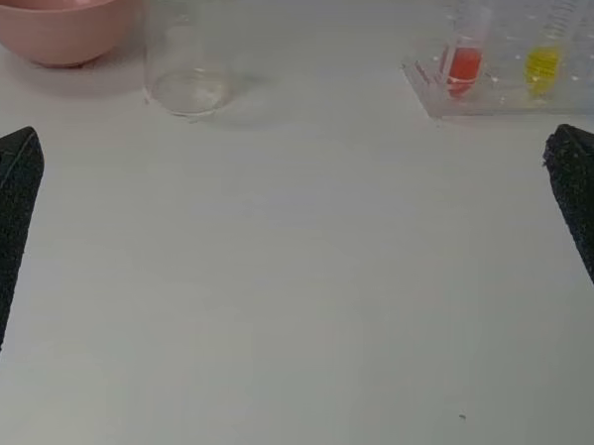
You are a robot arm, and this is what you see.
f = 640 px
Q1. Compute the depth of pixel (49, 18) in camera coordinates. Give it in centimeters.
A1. 47.8cm

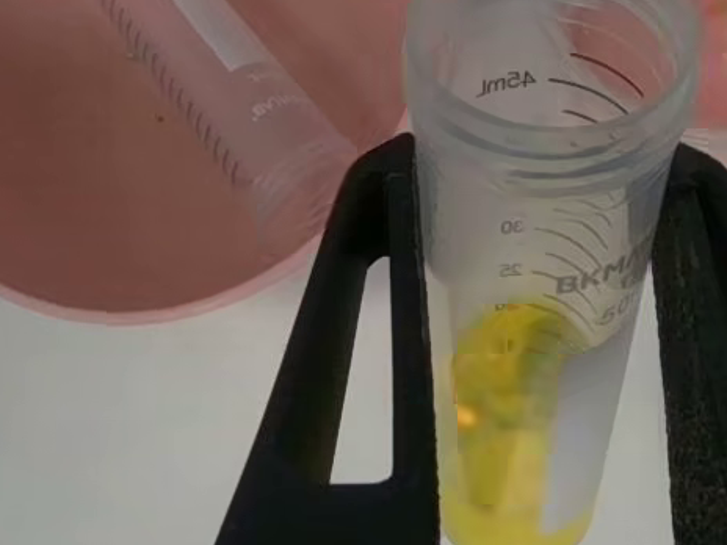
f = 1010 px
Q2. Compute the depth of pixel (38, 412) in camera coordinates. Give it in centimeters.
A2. 33.3cm

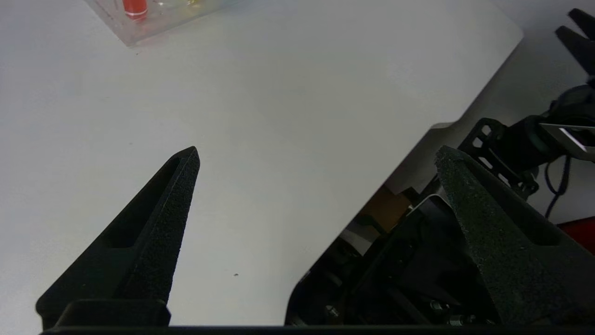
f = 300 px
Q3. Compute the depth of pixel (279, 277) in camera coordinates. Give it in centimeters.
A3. 28.9cm

